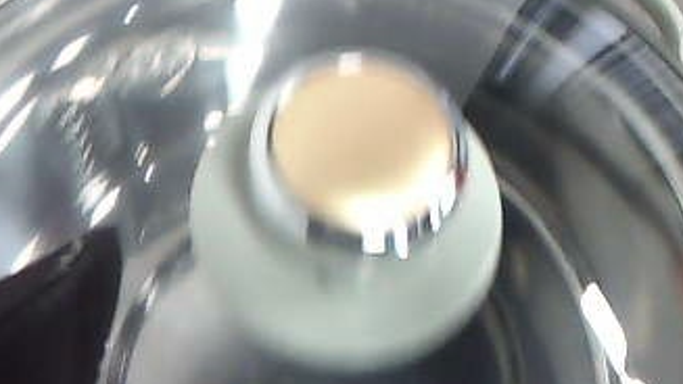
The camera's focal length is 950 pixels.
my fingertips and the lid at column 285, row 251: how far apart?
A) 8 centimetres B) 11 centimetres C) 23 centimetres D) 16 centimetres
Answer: A
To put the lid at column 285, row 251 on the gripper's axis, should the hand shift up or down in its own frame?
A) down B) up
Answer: A
